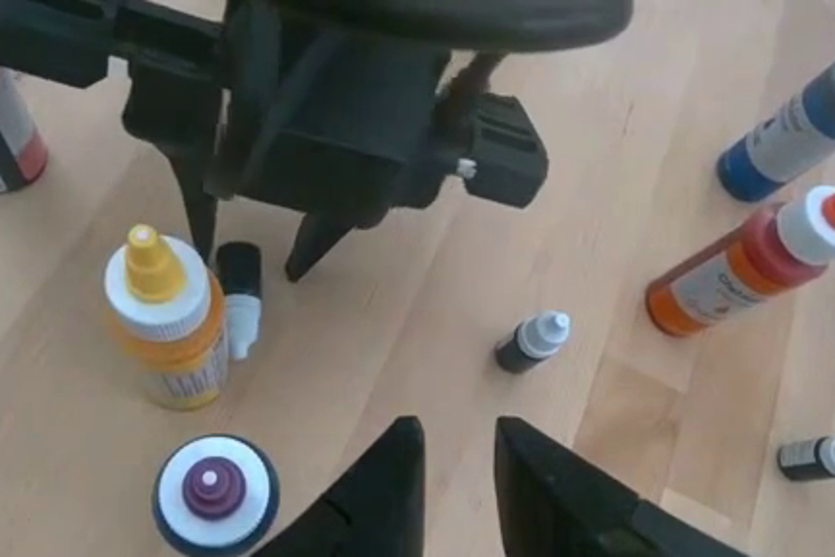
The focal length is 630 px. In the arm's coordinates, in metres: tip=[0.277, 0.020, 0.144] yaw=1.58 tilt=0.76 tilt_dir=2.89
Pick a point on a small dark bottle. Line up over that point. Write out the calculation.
Small dark bottle: pixel (536, 339)
Where the gripper would land: (321, 528)
Error right in the picture ≈ 0.080 m
Error up in the picture ≈ 0.074 m
Picture right, in the arm's axes = (cos(yaw), sin(yaw)) = (cos(1.58), sin(1.58)) = (-0.009, 1.000)
Picture up, in the arm's axes = (-sin(yaw), cos(yaw)) = (-1.000, -0.009)
Move = error right × picture right + error up × picture up = 0.080 × (-0.009, 1.000) + 0.074 × (-1.000, -0.009) = (-0.075, 0.079) m
Goal = tip + move = (0.277, 0.020) + (-0.075, 0.079) = (0.202, 0.099) m
Distance to move = √((-0.075)² + 0.079²) = 0.109 m
Lined up to begin with (within 0.02 m)? 0.109 ≥ 0.02, so no
